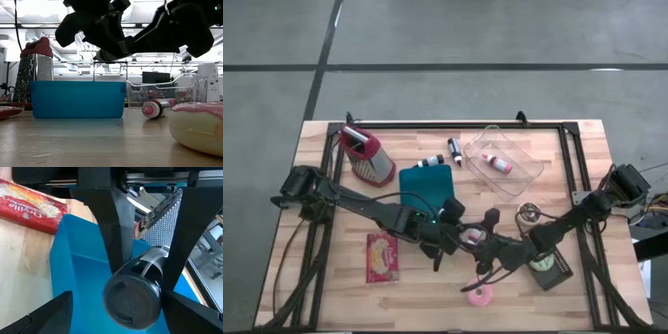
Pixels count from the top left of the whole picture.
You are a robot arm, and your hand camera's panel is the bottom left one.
how much further forward from fingertips to the blue bin @ (x=72, y=270)
(a) 16.9cm
(b) 32.6cm
(c) 63.1cm
(d) 8.7cm
=> d
Camera view: the blue bin @ (x=72, y=270) left or right of the gripper?
(a) left
(b) right
=> a
What is the fingertip distance to the dark-capped bottle @ (x=133, y=298)?
=> 0.9cm
